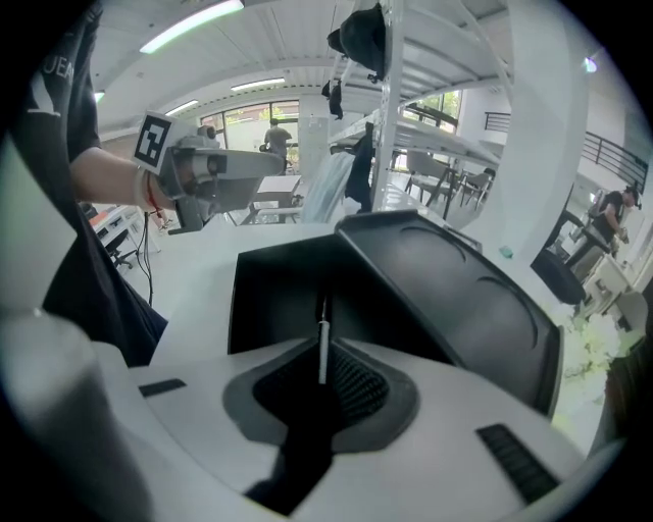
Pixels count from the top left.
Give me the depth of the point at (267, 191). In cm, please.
approx. 103.9 cm
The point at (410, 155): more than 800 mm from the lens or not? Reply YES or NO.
YES
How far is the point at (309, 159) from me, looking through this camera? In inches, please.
approx. 161.1 in
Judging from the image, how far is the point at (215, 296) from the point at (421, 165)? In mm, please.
approx. 1573 mm
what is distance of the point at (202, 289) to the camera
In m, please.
approx. 0.185 m
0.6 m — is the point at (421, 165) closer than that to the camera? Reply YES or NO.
NO
